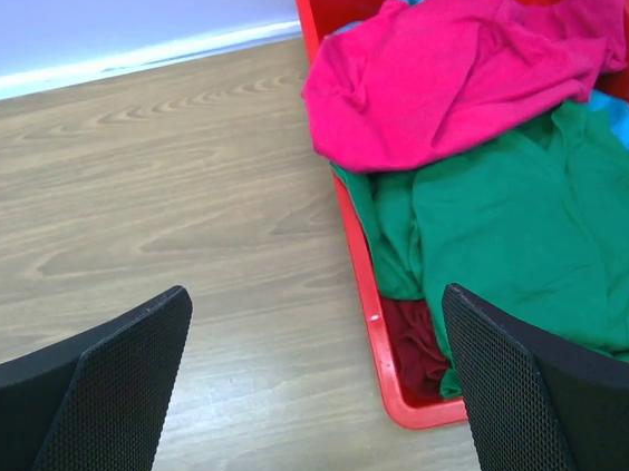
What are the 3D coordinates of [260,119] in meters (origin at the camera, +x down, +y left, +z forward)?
(-0.126, 0.058, 0.478)

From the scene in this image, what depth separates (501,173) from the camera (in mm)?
332

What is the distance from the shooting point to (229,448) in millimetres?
359

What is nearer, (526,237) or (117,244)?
(526,237)

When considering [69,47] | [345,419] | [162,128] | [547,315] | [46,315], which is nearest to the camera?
[547,315]

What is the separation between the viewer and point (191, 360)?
0.391 metres

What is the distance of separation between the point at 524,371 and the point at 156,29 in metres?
0.560

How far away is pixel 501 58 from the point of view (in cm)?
37.3

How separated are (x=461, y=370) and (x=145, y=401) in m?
0.089

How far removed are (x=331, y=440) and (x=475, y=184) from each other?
0.762ft

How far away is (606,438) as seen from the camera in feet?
0.194

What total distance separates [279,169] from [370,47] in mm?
150

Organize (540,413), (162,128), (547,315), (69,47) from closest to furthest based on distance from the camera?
(540,413), (547,315), (162,128), (69,47)

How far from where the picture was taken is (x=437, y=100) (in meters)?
0.345

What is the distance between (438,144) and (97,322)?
0.346 meters

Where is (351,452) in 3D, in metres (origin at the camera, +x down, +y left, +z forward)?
(0.172, -0.030, 0.343)

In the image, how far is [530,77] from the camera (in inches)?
14.05

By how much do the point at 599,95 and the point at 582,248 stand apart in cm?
14.7

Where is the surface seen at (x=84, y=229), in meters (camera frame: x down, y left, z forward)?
(-0.006, 0.238, 0.459)

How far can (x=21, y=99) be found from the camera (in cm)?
54.4

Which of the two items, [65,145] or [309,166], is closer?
[309,166]

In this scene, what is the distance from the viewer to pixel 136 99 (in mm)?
516

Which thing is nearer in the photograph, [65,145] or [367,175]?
[367,175]
